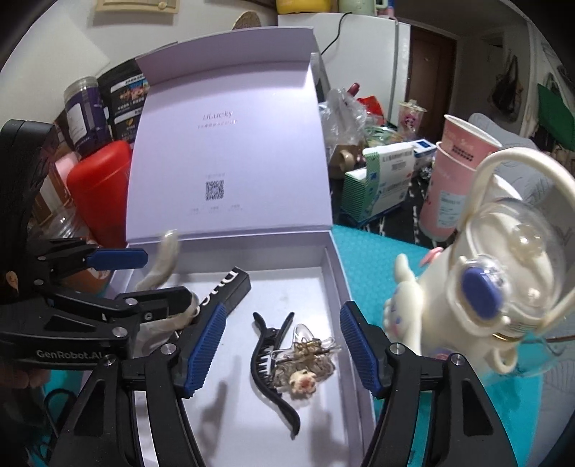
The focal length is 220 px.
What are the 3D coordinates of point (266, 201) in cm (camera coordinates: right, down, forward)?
(-1.5, -4.1, 20.4)

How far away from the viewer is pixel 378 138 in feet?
1.072

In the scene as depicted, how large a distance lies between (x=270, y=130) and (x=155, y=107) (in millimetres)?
159

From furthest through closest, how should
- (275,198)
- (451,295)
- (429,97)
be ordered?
(429,97)
(275,198)
(451,295)

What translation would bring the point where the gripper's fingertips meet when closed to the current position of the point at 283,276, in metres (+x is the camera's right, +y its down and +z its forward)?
(-0.001, -0.003, 0.107)

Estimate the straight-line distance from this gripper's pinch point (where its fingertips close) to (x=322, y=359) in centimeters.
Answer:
5.9

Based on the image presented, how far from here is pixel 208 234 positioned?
0.204 meters

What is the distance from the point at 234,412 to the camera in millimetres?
142

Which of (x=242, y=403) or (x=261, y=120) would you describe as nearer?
(x=242, y=403)

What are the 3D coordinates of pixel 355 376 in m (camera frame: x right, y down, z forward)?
(0.051, 0.093, 0.131)

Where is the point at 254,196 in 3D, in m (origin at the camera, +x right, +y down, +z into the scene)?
(-0.027, -0.046, 0.204)

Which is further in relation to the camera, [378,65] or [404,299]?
[378,65]

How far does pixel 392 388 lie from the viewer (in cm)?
5.6

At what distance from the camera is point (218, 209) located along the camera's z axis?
0.203 metres

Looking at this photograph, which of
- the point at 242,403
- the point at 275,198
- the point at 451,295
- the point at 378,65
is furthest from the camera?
the point at 378,65

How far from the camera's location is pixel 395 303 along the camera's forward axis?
130mm

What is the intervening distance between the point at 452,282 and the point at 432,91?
3841 mm

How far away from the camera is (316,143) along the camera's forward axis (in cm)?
20.5

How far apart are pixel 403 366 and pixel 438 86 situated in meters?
3.907

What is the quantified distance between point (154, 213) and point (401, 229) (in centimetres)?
32.9

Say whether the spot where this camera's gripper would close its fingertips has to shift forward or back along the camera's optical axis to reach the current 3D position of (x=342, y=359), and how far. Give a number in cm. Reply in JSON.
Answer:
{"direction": "forward", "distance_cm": 3.1}

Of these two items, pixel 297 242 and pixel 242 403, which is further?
pixel 297 242

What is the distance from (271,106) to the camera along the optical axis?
0.206 meters

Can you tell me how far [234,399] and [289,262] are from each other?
0.484 ft

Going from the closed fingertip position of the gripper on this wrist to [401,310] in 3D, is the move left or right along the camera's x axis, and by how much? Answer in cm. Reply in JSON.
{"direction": "right", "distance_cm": 7.3}

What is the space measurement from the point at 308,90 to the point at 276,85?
3.8 centimetres

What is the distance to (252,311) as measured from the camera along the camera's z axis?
21.0 centimetres
